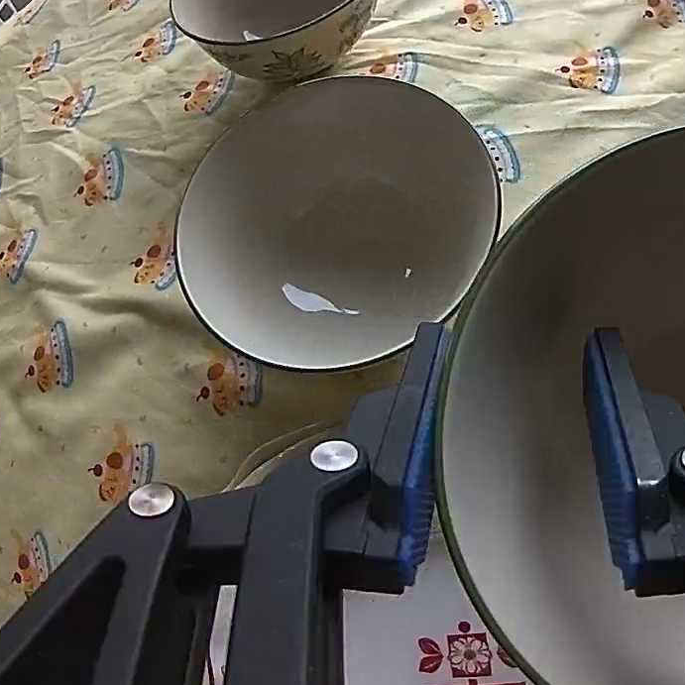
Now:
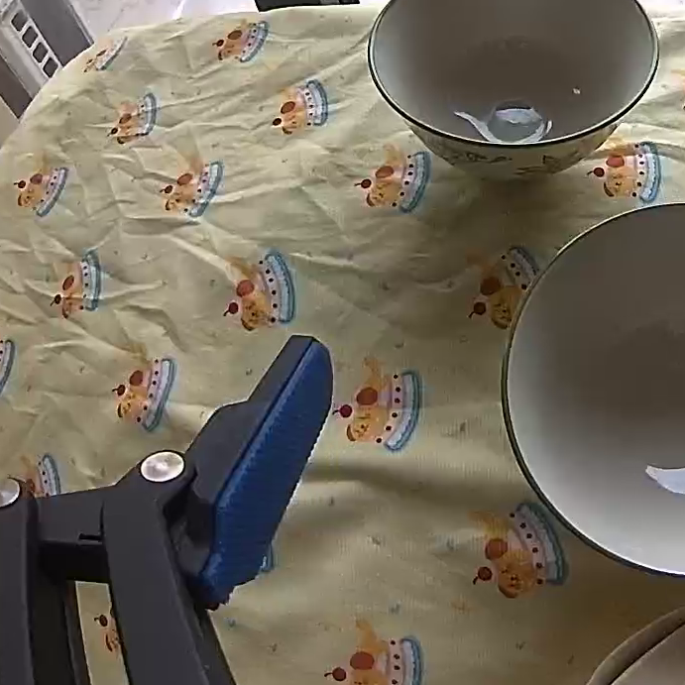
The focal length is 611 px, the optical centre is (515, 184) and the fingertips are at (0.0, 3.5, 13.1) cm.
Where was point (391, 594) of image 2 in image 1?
[141, 406]
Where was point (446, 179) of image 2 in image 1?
[243, 88]
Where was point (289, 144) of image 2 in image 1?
[143, 69]
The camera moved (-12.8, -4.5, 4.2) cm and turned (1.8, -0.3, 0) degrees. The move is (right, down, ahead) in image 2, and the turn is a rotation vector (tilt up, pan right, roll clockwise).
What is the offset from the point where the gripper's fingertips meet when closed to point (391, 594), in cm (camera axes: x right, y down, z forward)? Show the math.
Same point in image 1: (141, 406)
Lens distortion: too large to triangulate
Depth ≈ 19.2 cm
Right of the camera ≈ -4.8 cm
Down from the camera ≈ 15.7 cm
Offset = (right, down, depth) − fingertips = (-4.8, 15.7, 19.2) − (0.0, 3.5, 13.1) = (-4.8, 12.2, 6.1) cm
If I closed now, would that point be between the fingertips? no
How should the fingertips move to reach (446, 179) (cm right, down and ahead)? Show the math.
Same point in image 1: (243, 88)
Lens distortion: too large to triangulate
Depth ≈ 30.0 cm
Right of the camera = (x − centre x) × depth ÷ focal length = (446 − 515) × 30.0 ÷ 611 = -3.4 cm
Down from the camera = (y − centre y) × depth ÷ focal length = (179 − 184) × 30.0 ÷ 611 = -0.2 cm
Offset = (right, down, depth) − fingertips = (-3.4, -0.2, 30.0) − (0.0, 3.5, 13.1) = (-3.4, -3.7, 16.9) cm
If I closed now, would that point be between the fingertips? no
